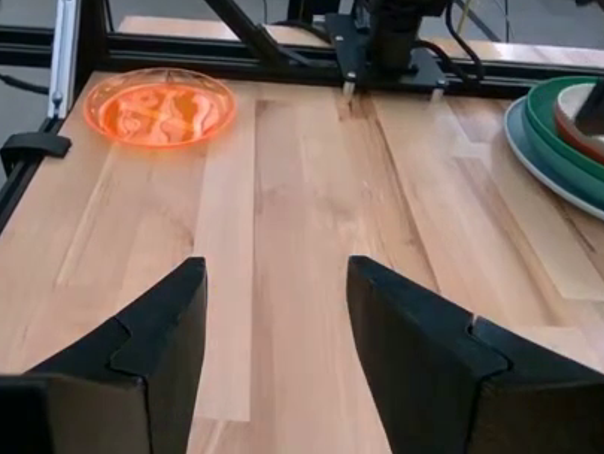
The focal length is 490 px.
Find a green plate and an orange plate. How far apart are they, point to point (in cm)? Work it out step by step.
Green plate: at (545, 93), depth ≈ 49.5 cm
Orange plate: at (160, 108), depth ≈ 51.0 cm
Gap in the image plane ≈ 39.8 cm
Depth gap = 51.0 - 49.5 = 1.5 cm
Total distance = √(gap in the image plane² + depth gap²) = √(39.8² + 1.5²) = 39.8 cm
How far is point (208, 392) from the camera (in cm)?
28.1
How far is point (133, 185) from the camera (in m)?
0.418
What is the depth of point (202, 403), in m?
0.276
